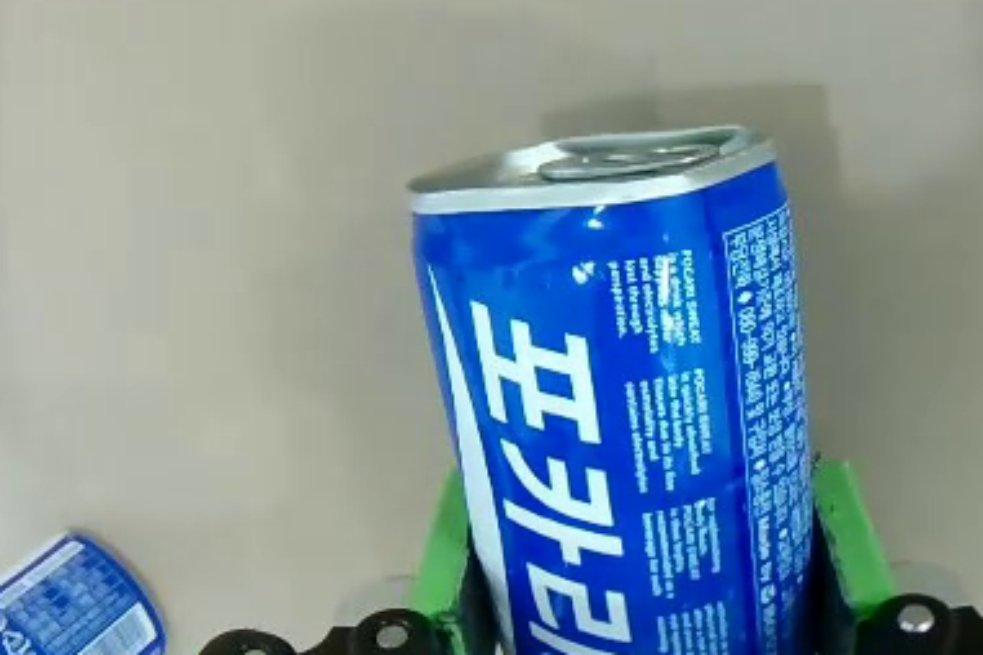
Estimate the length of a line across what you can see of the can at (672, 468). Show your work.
Actual size ≈ 4.2 cm
Edge pixels: (466, 492), (807, 454)
Apparent size = √((807 - 466)² + (492 - 454)²) = 343 px
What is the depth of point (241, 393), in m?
0.21
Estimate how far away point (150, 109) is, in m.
0.19
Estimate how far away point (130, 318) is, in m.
0.21
